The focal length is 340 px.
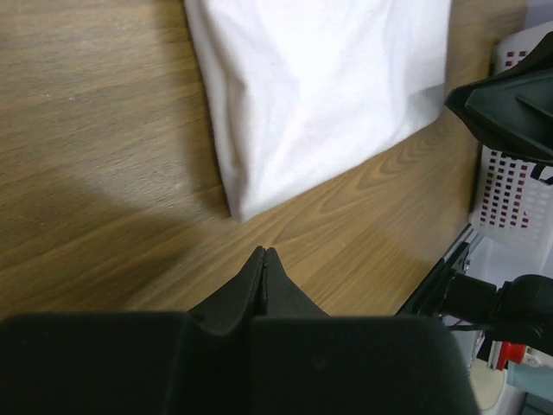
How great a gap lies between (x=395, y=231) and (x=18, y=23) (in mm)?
308

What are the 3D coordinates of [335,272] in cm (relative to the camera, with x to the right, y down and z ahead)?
(4.4, 4.7, 26.1)

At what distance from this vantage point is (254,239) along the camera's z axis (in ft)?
0.61

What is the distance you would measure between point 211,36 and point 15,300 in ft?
0.37

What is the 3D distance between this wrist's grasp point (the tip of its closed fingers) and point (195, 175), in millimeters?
46

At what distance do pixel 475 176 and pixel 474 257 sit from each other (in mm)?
193

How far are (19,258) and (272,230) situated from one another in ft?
0.39

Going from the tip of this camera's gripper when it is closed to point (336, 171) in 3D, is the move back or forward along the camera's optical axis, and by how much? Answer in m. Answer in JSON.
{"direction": "forward", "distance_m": 0.041}

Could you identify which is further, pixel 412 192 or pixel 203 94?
pixel 412 192

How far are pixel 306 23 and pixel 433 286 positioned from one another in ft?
1.32

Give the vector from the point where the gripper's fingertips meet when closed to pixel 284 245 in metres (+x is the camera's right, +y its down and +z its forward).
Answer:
(0.010, 0.002, 0.057)

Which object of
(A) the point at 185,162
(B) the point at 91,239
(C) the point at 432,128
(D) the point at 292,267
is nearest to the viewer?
(B) the point at 91,239

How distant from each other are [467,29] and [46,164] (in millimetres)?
400

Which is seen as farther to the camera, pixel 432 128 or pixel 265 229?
pixel 432 128

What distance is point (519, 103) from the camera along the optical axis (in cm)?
23.1

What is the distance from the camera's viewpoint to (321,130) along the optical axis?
177 millimetres

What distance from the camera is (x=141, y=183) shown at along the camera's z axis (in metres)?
0.13

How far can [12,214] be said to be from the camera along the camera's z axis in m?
0.10

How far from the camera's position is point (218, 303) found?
8.6 cm

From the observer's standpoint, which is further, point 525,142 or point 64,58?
point 525,142

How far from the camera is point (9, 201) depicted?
0.10m

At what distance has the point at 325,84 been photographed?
174 millimetres

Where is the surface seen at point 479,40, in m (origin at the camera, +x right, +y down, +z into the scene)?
(0.230, -0.196, 0.383)

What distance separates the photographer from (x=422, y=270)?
1.389 ft

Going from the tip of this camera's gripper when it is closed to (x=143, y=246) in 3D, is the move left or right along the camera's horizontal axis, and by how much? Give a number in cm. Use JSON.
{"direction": "left", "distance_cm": 4.9}

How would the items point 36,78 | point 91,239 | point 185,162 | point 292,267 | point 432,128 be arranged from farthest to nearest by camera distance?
point 432,128
point 292,267
point 185,162
point 91,239
point 36,78

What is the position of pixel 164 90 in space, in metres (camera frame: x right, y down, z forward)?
(-0.044, -0.047, 0.129)
